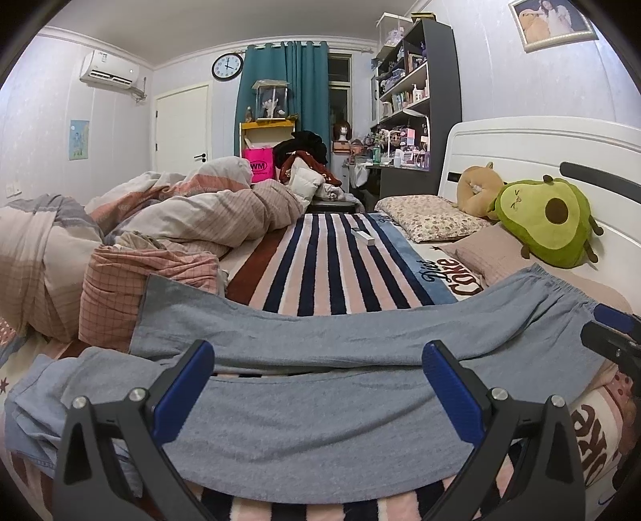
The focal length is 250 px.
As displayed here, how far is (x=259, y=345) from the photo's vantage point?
0.359 m

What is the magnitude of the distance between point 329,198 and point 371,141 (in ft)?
3.854

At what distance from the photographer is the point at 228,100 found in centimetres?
240.6

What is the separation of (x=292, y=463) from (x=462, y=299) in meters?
0.508

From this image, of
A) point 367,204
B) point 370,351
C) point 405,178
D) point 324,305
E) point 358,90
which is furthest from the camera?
point 358,90

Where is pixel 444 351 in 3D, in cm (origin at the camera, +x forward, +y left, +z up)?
(9.6, -5.6, -3.7)

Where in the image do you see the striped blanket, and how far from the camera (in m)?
(333, 265), 0.710 m

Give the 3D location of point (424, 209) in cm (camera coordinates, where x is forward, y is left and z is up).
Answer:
(112.1, -52.8, 30.2)

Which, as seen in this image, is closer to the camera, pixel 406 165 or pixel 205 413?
pixel 205 413

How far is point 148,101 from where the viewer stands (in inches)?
85.26

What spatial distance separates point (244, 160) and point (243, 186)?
0.472ft

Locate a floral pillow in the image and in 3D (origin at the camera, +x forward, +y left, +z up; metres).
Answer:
(429, 217), at (0.924, -0.453, 0.217)

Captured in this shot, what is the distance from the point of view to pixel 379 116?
7.312ft

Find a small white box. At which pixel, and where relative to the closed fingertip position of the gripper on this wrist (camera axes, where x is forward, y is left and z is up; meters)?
[363, 237], offset (0.779, -0.166, 0.158)

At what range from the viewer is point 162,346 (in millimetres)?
331

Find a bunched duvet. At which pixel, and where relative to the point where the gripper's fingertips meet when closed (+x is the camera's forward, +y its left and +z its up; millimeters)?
(160, 225), offset (414, 416, 153)

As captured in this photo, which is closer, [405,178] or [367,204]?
[405,178]

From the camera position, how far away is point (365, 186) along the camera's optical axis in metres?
2.046

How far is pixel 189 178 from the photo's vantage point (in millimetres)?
689

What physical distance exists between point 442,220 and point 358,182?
1.023m

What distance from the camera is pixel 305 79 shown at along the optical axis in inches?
89.21
